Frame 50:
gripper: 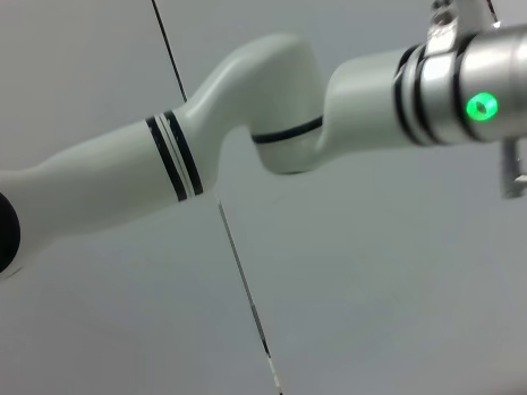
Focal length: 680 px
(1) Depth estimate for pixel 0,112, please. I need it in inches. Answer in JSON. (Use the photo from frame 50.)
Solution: {"estimate_in": 30.9}
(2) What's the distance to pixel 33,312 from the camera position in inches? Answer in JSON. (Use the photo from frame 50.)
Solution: {"estimate_in": 30.5}
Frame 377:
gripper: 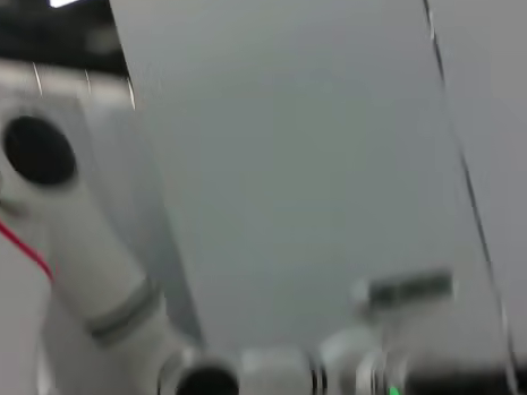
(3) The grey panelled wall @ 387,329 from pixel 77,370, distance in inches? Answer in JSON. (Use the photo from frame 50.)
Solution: {"estimate_in": 14.2}
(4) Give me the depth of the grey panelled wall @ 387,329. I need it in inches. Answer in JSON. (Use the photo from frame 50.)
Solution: {"estimate_in": 32.0}
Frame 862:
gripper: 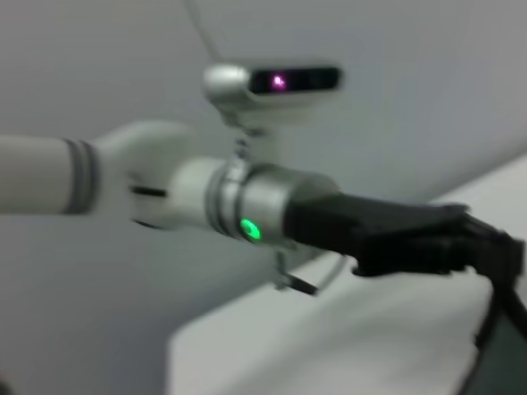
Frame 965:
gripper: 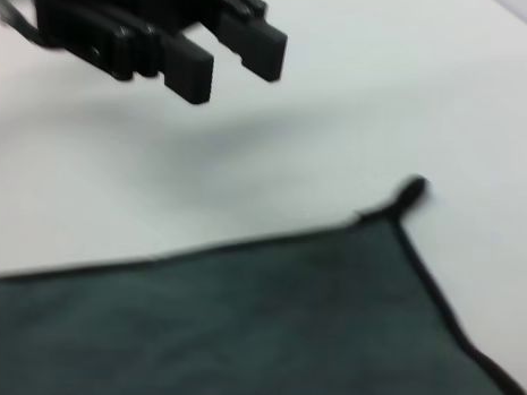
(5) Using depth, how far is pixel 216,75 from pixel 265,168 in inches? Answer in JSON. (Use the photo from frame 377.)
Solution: {"estimate_in": 5.2}
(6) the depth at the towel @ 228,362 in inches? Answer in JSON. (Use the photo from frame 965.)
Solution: {"estimate_in": 14.3}
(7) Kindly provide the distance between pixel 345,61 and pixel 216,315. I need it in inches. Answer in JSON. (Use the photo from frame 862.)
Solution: {"estimate_in": 12.5}
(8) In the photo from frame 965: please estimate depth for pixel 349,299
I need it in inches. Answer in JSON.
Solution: {"estimate_in": 15.8}
